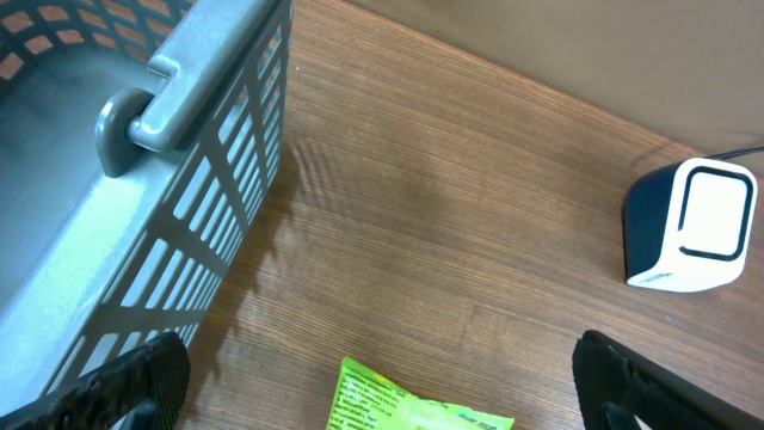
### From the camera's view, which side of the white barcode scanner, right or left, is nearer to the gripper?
left

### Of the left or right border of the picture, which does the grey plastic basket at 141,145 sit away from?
right

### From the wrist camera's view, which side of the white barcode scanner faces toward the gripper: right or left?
left

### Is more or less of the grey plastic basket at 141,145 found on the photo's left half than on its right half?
more

